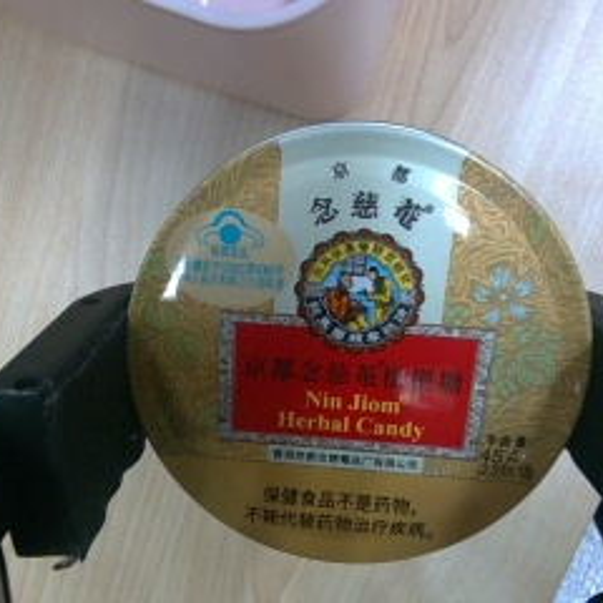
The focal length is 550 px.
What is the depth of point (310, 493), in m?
0.086
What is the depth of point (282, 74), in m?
0.163
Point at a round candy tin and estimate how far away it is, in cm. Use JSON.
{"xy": [363, 317], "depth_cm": 7.9}
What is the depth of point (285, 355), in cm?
8.1
